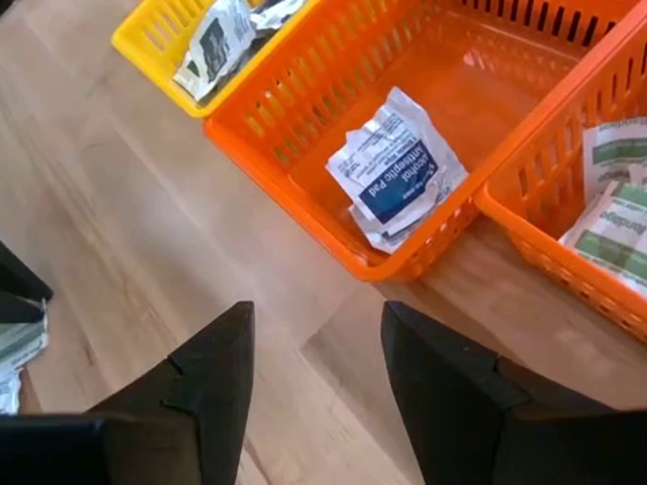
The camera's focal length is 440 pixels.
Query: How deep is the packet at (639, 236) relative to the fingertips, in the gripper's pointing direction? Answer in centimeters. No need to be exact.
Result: 3 centimeters
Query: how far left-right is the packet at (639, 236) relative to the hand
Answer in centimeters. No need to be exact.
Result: Right 10 centimeters
